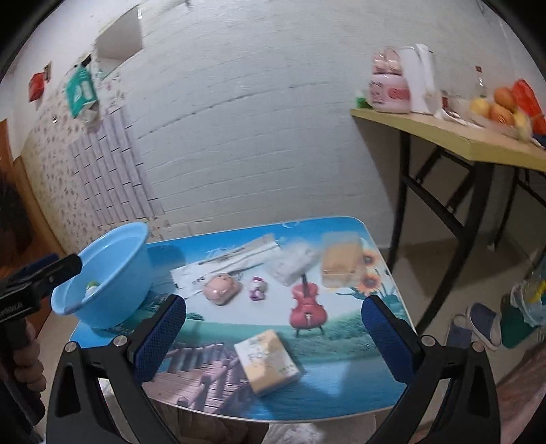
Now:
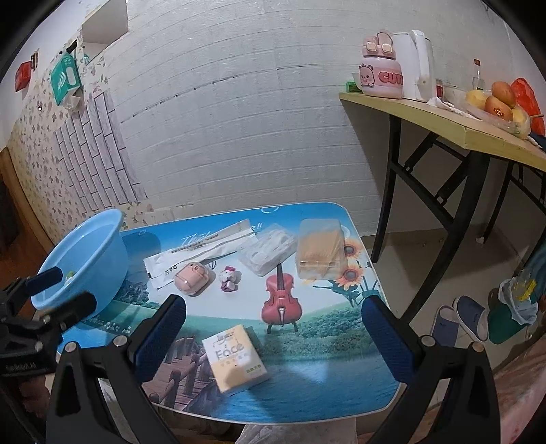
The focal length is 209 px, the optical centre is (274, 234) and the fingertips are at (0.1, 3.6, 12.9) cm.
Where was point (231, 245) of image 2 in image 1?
[257, 257]
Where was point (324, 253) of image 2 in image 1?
[345, 263]
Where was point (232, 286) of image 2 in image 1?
[260, 295]
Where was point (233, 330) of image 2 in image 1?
[265, 334]
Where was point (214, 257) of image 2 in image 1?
[241, 268]
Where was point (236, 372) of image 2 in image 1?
[269, 372]
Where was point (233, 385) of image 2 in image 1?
[266, 385]
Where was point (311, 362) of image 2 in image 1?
[338, 362]
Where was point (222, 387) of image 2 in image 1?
[255, 387]
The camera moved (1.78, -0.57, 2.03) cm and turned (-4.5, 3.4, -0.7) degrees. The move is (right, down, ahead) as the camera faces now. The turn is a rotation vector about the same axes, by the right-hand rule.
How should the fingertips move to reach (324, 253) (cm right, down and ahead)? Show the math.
In image 1: (345, 263)
Lens distortion: small
Corrected for the turn = (345, 263) rotated by (4.5, -3.4, 0.7) degrees = (331, 247)
Parallax in x = 331 − 324 = 7 px, too small to triangulate
Estimated depth ≈ 26.7 cm
Right of the camera ≈ 6.6 cm
Down from the camera ≈ 2.5 cm
From the fingertips = (right, down, depth) − fingertips = (6.6, 2.5, 26.7) − (0.1, 3.6, 12.9) = (6.5, -1.1, 13.8) cm
Is that point where the fingertips would close? no
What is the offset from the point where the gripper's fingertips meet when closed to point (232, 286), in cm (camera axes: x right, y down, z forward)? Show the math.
In image 1: (260, 295)
Lens distortion: too large to triangulate
Estimated depth ≈ 25.6 cm
Right of the camera ≈ -5.3 cm
Down from the camera ≈ 6.6 cm
From the fingertips = (right, down, depth) − fingertips = (-5.3, 6.6, 25.6) − (0.1, 3.6, 12.9) = (-5.4, 3.0, 12.7) cm
Is that point where the fingertips would close? no
